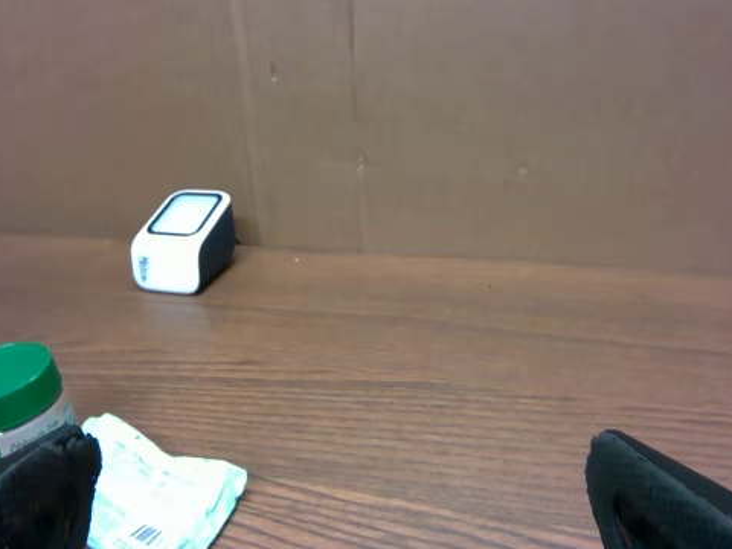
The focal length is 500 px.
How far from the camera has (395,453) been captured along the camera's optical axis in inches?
13.37

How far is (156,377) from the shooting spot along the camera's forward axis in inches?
16.72

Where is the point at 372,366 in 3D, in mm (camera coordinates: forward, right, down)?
(429, 6, 80)

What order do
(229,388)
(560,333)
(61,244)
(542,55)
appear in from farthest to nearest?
(61,244) → (542,55) → (560,333) → (229,388)

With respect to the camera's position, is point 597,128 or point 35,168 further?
point 35,168

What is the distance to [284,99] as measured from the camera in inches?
23.69

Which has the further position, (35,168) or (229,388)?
(35,168)

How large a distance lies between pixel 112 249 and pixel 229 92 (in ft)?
0.954

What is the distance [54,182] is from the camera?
745 mm

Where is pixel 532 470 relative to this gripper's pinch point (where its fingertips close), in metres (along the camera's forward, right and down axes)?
(0.229, 0.111, 0.093)

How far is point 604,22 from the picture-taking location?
49.1cm

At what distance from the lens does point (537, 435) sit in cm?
35.1

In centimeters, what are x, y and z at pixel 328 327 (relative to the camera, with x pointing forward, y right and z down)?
(49.3, -3.7, 5.2)

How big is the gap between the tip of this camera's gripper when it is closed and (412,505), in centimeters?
23.4

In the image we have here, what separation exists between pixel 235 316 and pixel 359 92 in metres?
0.294

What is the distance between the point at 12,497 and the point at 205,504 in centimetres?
24.7

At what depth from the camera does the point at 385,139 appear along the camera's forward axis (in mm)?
592

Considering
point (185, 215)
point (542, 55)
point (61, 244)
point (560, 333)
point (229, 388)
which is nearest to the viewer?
point (229, 388)

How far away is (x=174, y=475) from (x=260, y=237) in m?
0.432

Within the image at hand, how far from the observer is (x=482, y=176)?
1.915 feet

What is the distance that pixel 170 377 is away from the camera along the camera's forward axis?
1.391 ft

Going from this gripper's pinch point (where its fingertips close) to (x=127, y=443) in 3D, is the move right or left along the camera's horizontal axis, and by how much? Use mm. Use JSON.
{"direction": "left", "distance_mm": 154}

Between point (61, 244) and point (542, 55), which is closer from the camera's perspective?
point (542, 55)

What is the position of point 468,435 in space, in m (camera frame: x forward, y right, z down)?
(0.353, 0.073, 0.114)

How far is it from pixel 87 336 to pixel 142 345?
67mm

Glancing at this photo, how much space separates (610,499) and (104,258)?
711mm

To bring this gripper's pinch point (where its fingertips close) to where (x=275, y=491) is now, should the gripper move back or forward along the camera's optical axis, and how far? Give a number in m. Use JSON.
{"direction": "forward", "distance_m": 0.218}
